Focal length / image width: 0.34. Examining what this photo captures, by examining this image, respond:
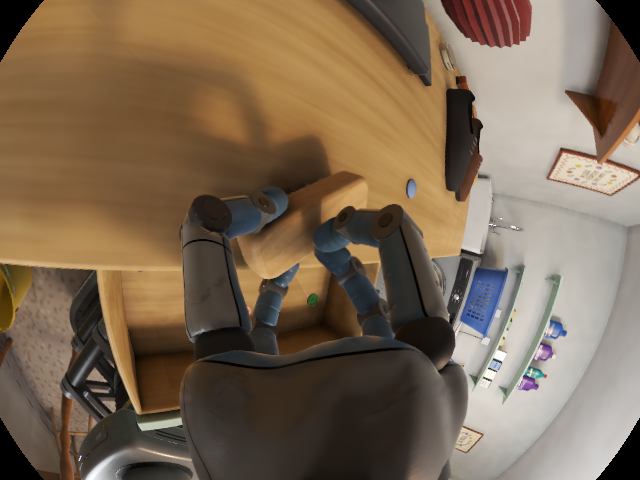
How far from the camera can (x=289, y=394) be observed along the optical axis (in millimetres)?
28

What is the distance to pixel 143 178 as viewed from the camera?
85 millimetres

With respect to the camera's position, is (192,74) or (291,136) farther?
(291,136)

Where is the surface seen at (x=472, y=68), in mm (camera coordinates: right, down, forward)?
(459, -516, 404)

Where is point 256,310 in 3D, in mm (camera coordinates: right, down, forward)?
(-36, 40, 117)

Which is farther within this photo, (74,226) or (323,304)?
(323,304)

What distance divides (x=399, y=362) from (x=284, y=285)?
4.19 inches

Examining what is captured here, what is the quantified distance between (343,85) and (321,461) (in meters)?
0.22

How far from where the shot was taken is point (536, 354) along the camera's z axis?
109.0cm

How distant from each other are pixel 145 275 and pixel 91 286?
0.54 meters

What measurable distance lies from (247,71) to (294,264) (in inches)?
5.00

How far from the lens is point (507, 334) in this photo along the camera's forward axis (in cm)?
141.9

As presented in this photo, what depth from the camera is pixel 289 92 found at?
131mm

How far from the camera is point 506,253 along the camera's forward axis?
152.5cm

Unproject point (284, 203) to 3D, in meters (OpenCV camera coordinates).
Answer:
(-0.017, -0.018, 0.104)

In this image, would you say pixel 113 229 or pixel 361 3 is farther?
pixel 361 3

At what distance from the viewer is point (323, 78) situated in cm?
14.6

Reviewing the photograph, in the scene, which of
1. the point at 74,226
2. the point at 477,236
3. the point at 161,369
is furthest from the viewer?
the point at 477,236

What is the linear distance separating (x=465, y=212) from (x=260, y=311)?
0.71 meters

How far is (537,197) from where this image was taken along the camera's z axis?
120.5 centimetres

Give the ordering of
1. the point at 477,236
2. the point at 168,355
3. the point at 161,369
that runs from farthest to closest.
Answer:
the point at 477,236 > the point at 168,355 > the point at 161,369

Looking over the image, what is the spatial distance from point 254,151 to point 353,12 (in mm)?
205

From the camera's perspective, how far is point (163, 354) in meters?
0.25
